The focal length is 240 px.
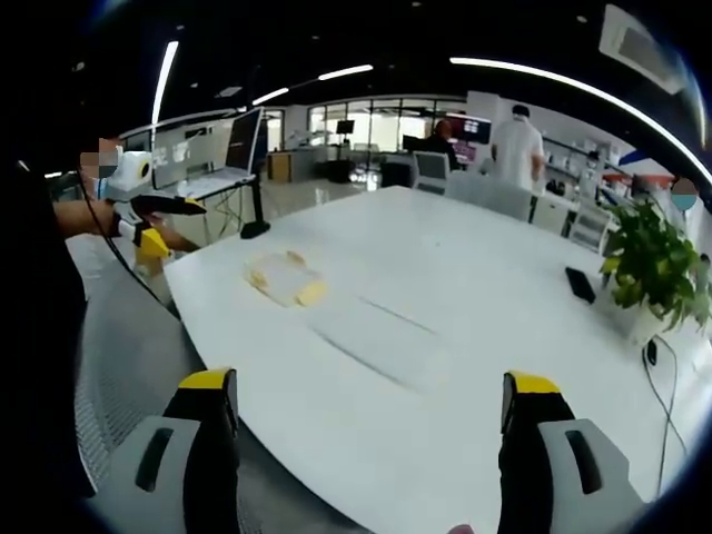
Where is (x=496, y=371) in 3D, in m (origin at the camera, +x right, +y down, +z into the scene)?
(0.188, 0.144, 0.279)

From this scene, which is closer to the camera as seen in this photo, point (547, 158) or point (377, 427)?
point (377, 427)

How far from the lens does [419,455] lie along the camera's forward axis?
0.189 metres

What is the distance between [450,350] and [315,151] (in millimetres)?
5518

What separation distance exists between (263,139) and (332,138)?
1.785 meters

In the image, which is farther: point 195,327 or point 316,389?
point 195,327

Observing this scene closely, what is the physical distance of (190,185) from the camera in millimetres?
705

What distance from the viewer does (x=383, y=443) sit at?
20.3 centimetres

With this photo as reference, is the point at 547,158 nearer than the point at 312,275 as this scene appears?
No

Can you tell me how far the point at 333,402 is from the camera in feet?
0.807

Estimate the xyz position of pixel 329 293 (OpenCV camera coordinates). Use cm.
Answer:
(-6.5, 4.0, 42.2)

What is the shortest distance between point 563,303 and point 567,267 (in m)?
0.245

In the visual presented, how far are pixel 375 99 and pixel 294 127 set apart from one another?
2.315 meters

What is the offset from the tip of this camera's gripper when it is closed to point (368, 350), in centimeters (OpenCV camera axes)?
(-0.7, 5.6, 18.7)

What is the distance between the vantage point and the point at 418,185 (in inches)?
101.01

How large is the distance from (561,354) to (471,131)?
3411mm

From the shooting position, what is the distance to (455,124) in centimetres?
273.7

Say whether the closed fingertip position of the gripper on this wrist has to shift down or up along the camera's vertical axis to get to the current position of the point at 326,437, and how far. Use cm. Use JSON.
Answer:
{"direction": "down", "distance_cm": 12.5}

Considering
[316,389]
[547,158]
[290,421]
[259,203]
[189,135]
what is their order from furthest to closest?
[189,135], [547,158], [259,203], [316,389], [290,421]

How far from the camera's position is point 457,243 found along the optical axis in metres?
0.637

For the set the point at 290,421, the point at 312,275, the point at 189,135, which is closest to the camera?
the point at 290,421

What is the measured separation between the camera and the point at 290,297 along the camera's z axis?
0.404m

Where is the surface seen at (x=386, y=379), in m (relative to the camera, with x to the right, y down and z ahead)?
(0.026, 0.138, 0.276)

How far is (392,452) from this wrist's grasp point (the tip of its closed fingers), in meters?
0.152

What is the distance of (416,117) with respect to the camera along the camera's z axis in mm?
4992

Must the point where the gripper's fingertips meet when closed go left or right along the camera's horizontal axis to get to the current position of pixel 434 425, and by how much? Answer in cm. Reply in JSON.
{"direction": "right", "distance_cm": 6.7}

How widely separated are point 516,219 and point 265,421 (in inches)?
45.64
